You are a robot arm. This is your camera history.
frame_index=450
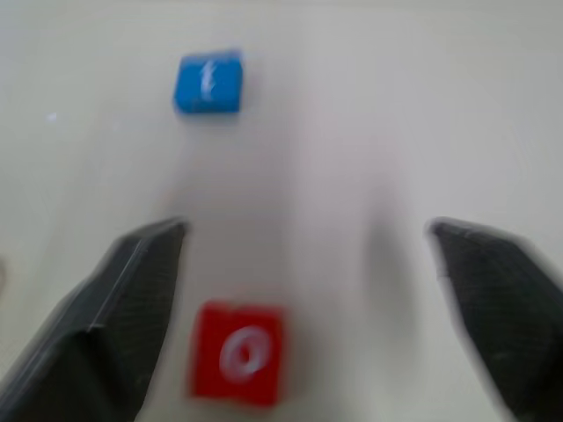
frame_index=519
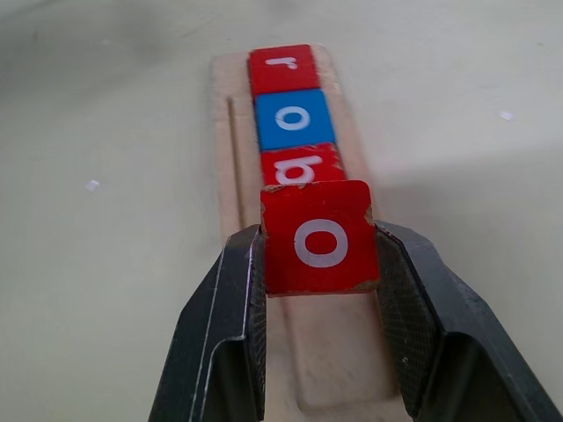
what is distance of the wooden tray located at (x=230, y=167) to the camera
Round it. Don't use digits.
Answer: Fourteen centimetres.
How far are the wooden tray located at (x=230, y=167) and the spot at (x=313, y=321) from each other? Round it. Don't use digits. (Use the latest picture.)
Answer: Seven centimetres.
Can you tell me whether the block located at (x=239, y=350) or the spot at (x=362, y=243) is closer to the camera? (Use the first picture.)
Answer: The block located at (x=239, y=350).
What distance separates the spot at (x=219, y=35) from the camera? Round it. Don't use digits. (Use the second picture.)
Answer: Nineteen centimetres.
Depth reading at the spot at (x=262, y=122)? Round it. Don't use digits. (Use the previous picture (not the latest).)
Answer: Sixteen centimetres.
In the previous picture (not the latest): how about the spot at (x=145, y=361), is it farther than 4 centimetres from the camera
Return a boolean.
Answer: True
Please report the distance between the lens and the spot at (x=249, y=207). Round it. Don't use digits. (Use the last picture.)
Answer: Thirteen centimetres.
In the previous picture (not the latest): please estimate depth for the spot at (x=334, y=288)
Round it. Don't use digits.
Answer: Thirteen centimetres.
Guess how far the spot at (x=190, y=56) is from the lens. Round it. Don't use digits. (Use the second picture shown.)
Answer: Eighteen centimetres.
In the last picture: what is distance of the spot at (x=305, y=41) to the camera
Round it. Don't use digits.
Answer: Eighteen centimetres.
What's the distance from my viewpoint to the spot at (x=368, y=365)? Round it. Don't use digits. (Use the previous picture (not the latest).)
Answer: Eleven centimetres.
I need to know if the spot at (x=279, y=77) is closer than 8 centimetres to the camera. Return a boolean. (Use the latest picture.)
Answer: False
